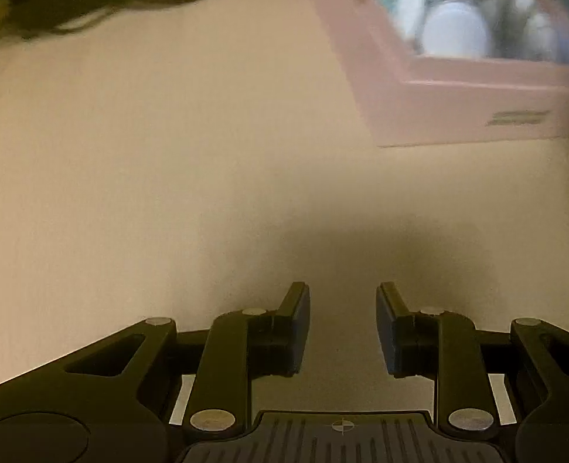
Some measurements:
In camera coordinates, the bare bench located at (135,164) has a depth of 0.24m.
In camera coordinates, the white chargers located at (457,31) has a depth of 0.28m.
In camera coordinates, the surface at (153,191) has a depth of 0.23m.
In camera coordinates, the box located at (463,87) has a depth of 0.23m.
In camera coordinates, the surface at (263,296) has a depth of 0.20m.
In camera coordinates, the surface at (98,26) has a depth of 0.31m.
